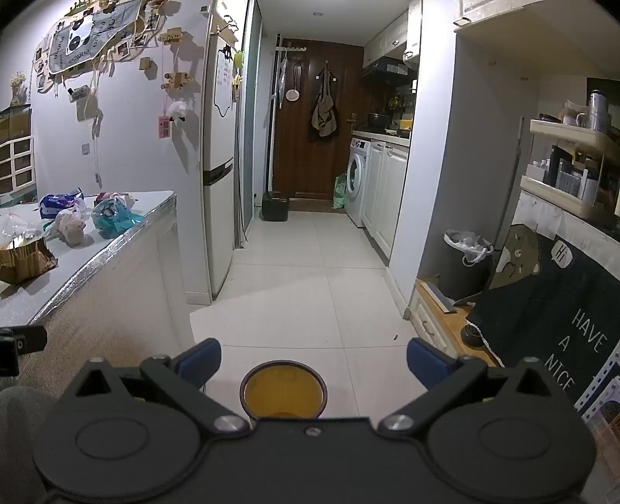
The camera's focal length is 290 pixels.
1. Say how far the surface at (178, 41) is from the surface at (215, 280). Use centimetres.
approx. 124.2 centimetres
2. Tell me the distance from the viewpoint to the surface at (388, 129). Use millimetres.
approx. 2618 millimetres
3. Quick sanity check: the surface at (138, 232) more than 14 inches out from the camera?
yes
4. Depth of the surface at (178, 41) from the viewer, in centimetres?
approx. 85.7 centimetres
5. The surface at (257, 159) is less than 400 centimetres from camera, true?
yes
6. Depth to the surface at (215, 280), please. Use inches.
approx. 59.5 inches
